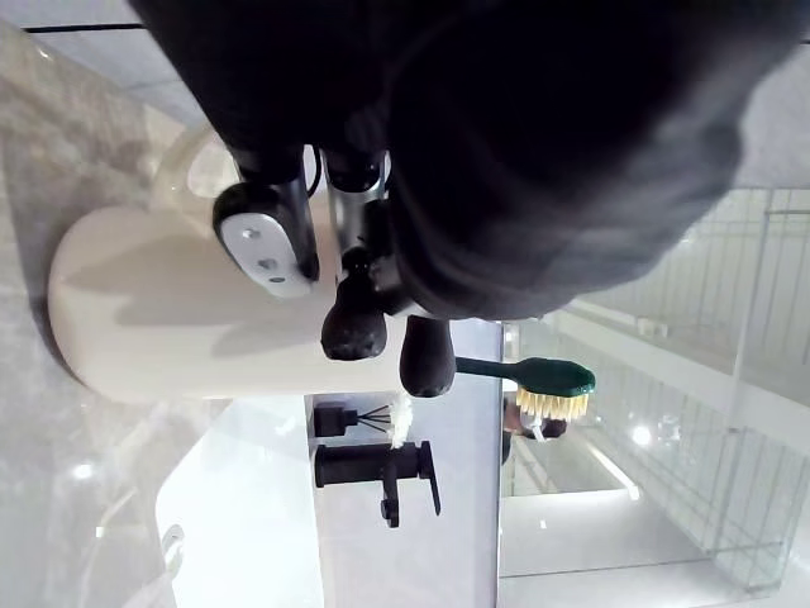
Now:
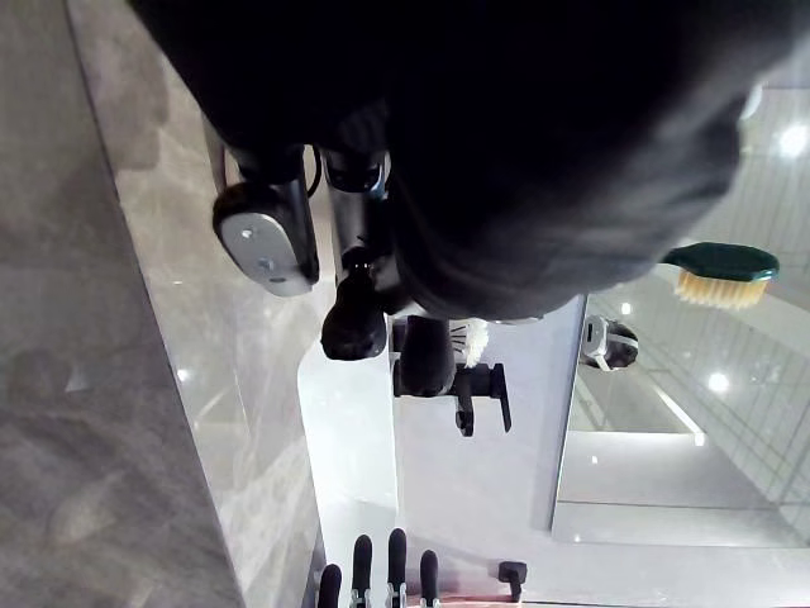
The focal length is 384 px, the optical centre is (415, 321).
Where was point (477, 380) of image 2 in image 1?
[404, 462]
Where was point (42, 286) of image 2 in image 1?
out of view
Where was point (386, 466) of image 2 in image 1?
[305, 575]
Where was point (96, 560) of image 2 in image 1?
out of view
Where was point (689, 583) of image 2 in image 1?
out of view
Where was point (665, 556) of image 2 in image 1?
out of view
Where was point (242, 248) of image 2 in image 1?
on the gripper
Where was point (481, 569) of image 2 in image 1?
out of view
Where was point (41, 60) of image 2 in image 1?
out of view
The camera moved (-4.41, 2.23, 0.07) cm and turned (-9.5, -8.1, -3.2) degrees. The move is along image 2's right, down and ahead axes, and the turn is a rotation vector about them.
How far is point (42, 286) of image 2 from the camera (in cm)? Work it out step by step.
Same point in image 1: out of view, so can't triangulate
Depth by eye ≈ 10.2 cm
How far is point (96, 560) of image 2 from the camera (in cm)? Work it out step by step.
Same point in image 1: out of view, so can't triangulate
Depth by eye ≈ 15.4 cm
